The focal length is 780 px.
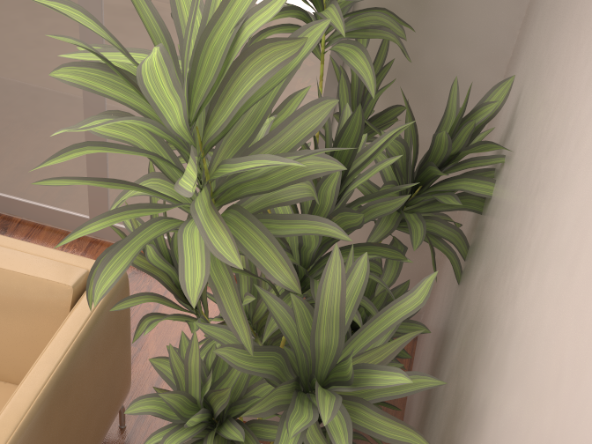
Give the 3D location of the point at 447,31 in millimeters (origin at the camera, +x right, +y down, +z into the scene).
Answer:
(554, -687, 2914)

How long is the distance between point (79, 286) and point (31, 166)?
148 centimetres

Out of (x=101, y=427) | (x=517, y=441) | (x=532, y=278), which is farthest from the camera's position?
(x=101, y=427)

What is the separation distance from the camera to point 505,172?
86.5 inches

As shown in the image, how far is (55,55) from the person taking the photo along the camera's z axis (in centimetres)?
336

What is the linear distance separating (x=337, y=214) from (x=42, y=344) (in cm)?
111

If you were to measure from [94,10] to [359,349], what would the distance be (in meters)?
2.11

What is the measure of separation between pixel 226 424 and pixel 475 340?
645 millimetres

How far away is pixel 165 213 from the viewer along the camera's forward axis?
75.3 inches

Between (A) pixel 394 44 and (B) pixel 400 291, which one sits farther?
(A) pixel 394 44

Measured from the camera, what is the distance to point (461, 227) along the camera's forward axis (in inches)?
118

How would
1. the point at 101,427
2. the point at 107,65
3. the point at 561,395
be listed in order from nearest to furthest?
the point at 561,395
the point at 107,65
the point at 101,427

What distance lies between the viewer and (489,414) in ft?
4.79

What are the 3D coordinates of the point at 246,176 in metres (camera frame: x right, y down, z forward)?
(-0.10, -0.09, 1.56)

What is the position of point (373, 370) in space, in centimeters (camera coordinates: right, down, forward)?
(15, 29, 150)

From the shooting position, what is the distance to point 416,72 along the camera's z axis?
3.03 metres

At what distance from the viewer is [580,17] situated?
1703 millimetres

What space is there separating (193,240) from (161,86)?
324 millimetres

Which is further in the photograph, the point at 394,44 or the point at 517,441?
the point at 394,44

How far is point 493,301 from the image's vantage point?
70.0 inches

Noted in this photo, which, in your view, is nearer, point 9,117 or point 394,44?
point 394,44

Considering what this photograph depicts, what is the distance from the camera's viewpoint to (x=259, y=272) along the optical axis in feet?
12.3

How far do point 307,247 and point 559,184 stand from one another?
0.80m
